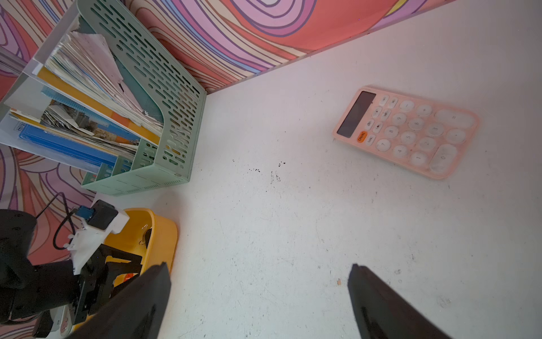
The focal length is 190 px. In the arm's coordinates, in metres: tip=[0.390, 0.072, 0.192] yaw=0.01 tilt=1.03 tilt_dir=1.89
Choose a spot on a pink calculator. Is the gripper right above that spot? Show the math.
Pink calculator: at (407, 132)
Where the gripper would land: (329, 278)
Offset right in the image: about 0.125 m
Offset up in the image: about 0.153 m
Image right, in the arm's axes = (cos(yaw), sin(yaw)) = (cos(0.01), sin(0.01)) = (1.000, 0.010)
Image up, in the arm's axes = (-sin(yaw), cos(yaw)) = (-0.010, 1.000)
Move = offset right * image right + offset up * image up = 0.125 * (1.000, 0.010) + 0.153 * (-0.010, 1.000) = (0.123, 0.154) m
Target = tip + move = (0.390, 0.072) + (0.123, 0.154) = (0.513, 0.226) m
Length of the move = sqrt(0.123^2 + 0.154^2) = 0.197 m
Lined up (within 0.02 m)? 0.197 >= 0.02, so no
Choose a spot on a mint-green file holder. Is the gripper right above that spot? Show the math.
Mint-green file holder: at (167, 116)
Where the gripper would land: (329, 278)
Offset right in the image: about -0.282 m
Offset up in the image: about 0.290 m
Image right, in the arm's axes = (cos(yaw), sin(yaw)) = (cos(0.01), sin(0.01)) = (1.000, 0.010)
Image up, in the arm's axes = (-sin(yaw), cos(yaw)) = (-0.010, 1.000)
Move = offset right * image right + offset up * image up = -0.282 * (1.000, 0.010) + 0.290 * (-0.010, 1.000) = (-0.285, 0.287) m
Target = tip + move = (0.390, 0.072) + (-0.285, 0.287) = (0.105, 0.359) m
Length of the move = sqrt((-0.285)^2 + 0.287^2) = 0.404 m
Lined up (within 0.02 m)? 0.404 >= 0.02, so no
